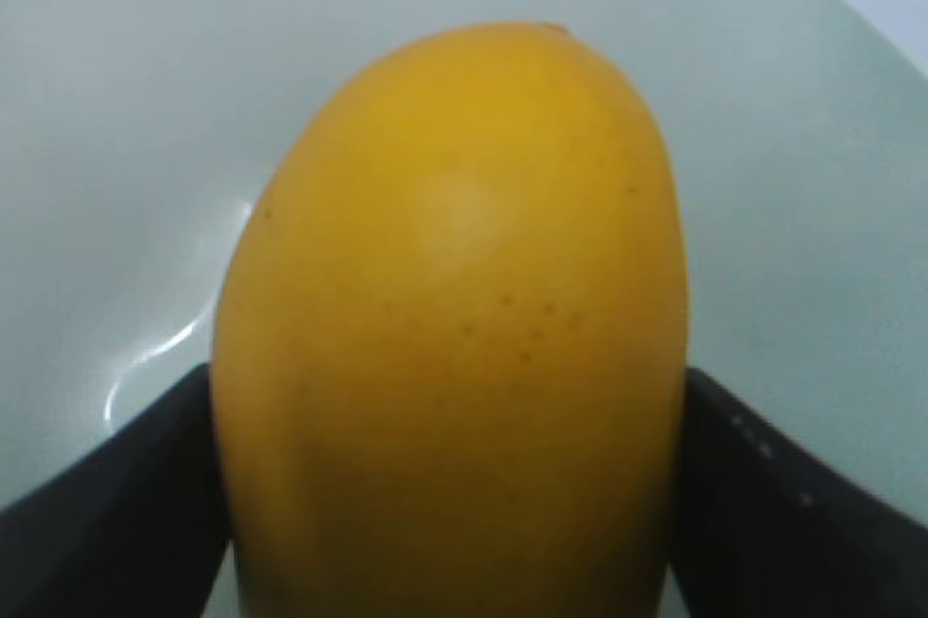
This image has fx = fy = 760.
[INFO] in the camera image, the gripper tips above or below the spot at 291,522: above
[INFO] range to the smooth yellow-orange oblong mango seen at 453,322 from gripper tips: 5 cm
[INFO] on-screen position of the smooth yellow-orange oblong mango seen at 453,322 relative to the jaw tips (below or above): above
